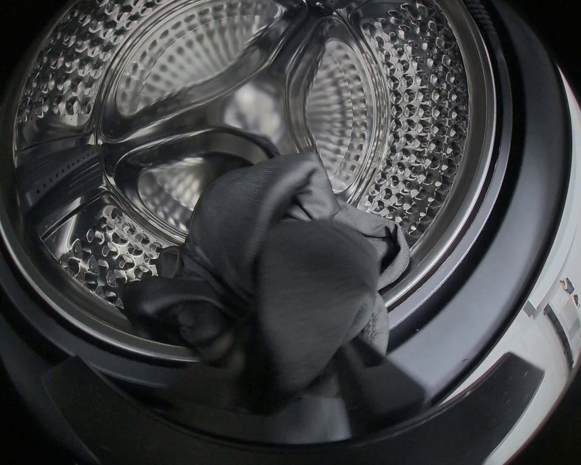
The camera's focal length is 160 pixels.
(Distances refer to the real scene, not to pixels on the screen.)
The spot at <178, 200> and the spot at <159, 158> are 8cm apart.
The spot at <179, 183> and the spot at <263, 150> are 14cm apart.
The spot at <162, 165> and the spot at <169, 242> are 12cm apart.
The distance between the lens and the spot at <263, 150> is 20cm.
